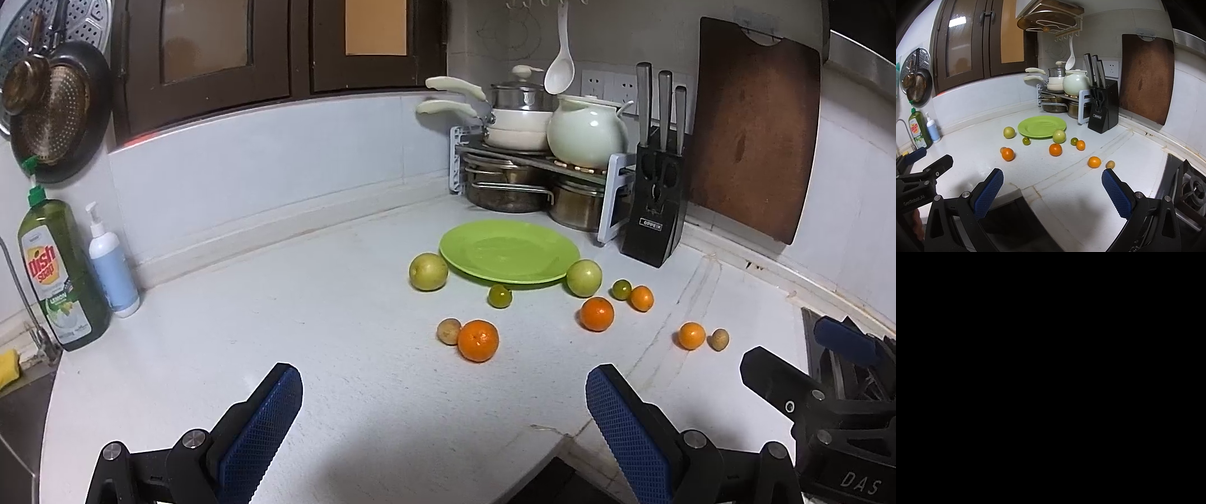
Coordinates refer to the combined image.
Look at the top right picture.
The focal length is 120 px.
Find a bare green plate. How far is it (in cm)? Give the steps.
Position in the image: (1042, 127)
Opposite edges: (1017, 128), (1066, 125)
Size in the image = sqrt((1066 - 1017)^2 + (128 - 125)^2) = 49 px
Physical size: about 21.8 cm
Depth = focal length * physical size / size in the image = 120 * 21.8 / 49 = 53.4 cm
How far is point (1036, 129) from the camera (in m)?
0.530
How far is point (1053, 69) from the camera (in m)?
0.635
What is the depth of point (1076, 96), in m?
0.546
